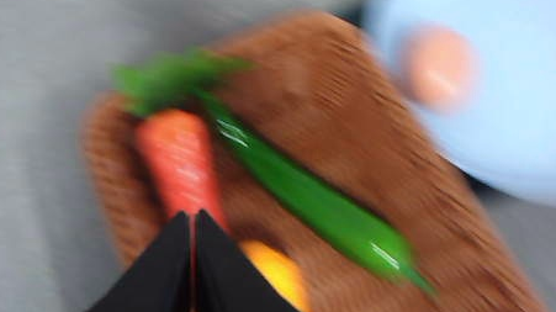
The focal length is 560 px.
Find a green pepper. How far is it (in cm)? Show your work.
Pixel: (358, 232)
Opposite edges: (214, 127), (433, 288)
Size in pixels = √((433 - 214)² + (288 - 127)²) = 272 px
True size ≈ 16.6 cm
Depth = focal length · true size / size in pixels = 560 · 16.6 / 272 = 34.2 cm
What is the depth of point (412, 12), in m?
0.433
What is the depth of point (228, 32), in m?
0.458
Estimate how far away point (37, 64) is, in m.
0.471
